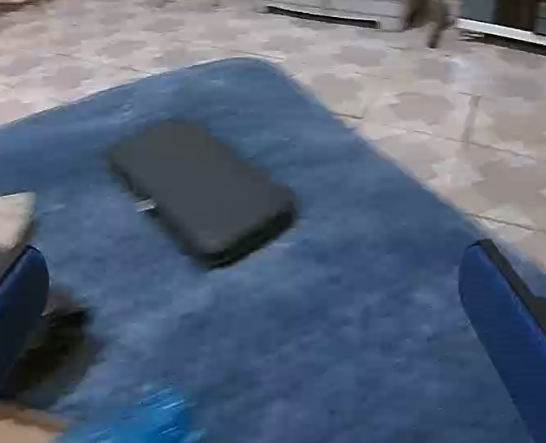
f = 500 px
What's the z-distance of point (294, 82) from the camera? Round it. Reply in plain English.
Depth: 0.49 m.
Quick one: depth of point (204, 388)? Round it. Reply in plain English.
0.25 m or so.
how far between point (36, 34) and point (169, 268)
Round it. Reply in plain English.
roughly 2.21 m
